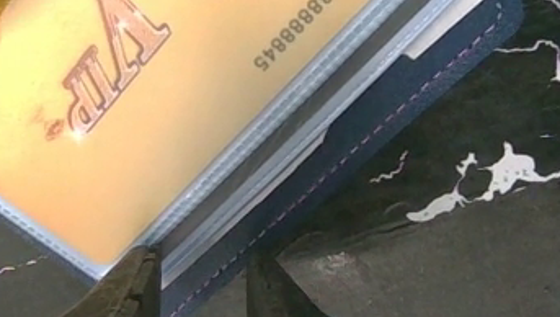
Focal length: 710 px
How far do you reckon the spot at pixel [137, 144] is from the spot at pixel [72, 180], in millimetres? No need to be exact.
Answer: It comes to 16 millimeters.
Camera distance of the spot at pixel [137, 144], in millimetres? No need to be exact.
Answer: Approximately 133 millimeters.
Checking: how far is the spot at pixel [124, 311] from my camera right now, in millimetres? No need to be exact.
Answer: It's about 103 millimeters away.
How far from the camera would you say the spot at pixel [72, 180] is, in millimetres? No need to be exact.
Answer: Roughly 136 millimeters from the viewpoint.
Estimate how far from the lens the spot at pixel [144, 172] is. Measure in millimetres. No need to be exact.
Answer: About 136 millimeters from the camera.
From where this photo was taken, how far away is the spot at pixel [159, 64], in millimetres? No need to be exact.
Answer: Close to 126 millimeters.
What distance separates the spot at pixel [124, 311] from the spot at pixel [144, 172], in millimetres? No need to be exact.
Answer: Looks like 39 millimeters.
